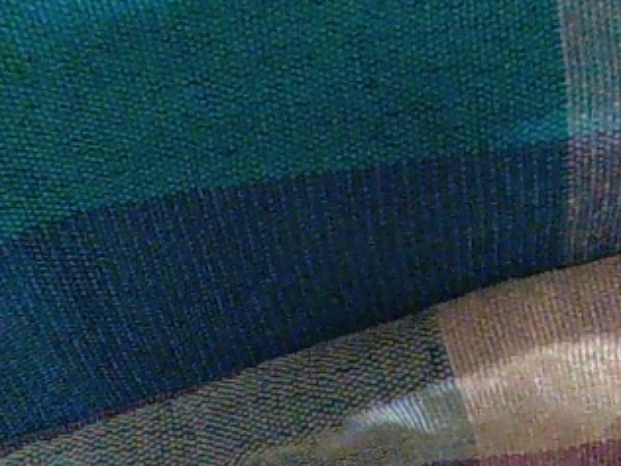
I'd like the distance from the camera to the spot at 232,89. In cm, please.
~6.7 centimeters.
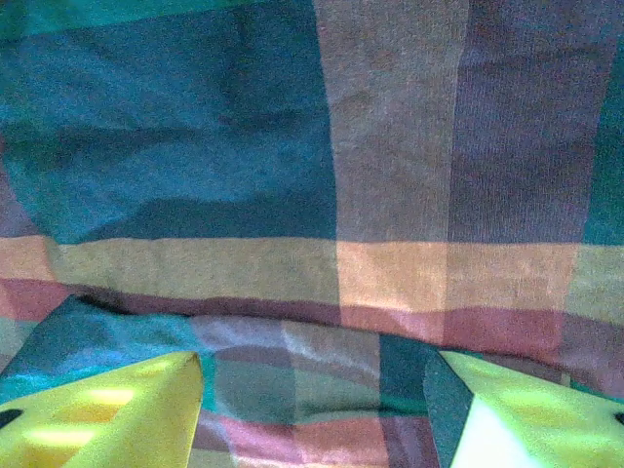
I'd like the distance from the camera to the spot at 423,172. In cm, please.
~16.7 centimeters.
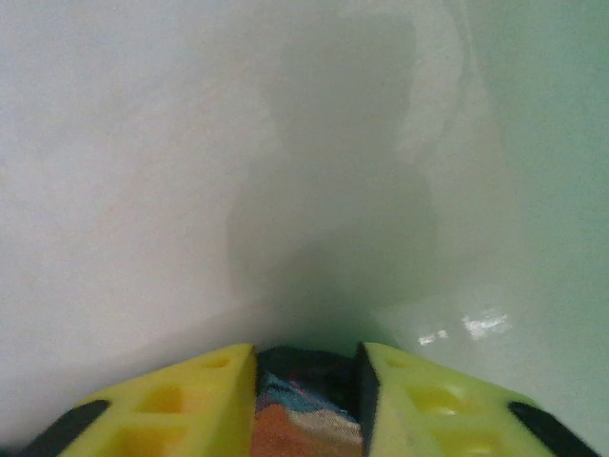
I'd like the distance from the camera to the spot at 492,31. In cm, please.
~7.7 centimeters.
